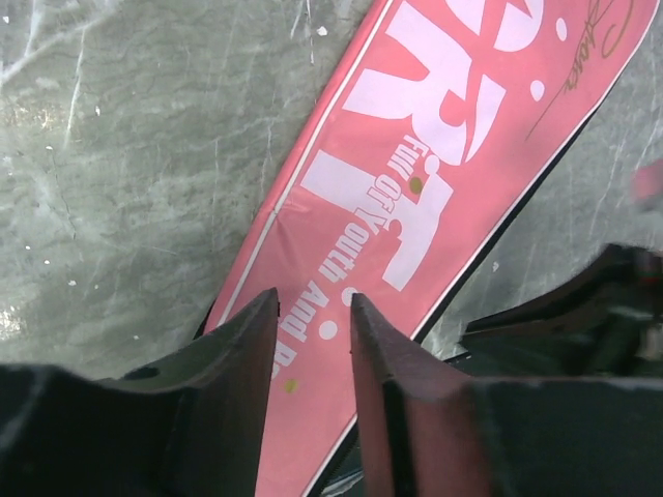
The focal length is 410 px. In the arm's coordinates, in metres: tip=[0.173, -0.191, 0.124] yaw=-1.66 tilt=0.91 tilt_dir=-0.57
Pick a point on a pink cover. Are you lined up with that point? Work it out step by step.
Pink cover: at (452, 100)
Going straight down, the gripper lands at: (224, 262)
Gap right in the picture ≈ 0.149 m
Gap up in the picture ≈ 0.109 m
Picture right, in the arm's axes = (cos(yaw), sin(yaw)) = (cos(-1.66), sin(-1.66)) = (-0.089, -0.996)
Picture up, in the arm's axes = (-sin(yaw), cos(yaw)) = (0.996, -0.089)
Move = gap right × picture right + gap up × picture up = 0.149 × (-0.089, -0.996) + 0.109 × (0.996, -0.089) = (0.095, -0.158) m
Target = tip + move = (0.173, -0.191) + (0.095, -0.158) = (0.268, -0.349) m
Distance to move = √(0.095² + (-0.158)²) = 0.184 m
Lined up (within 0.02 m)? 0.184 ≥ 0.02, so no
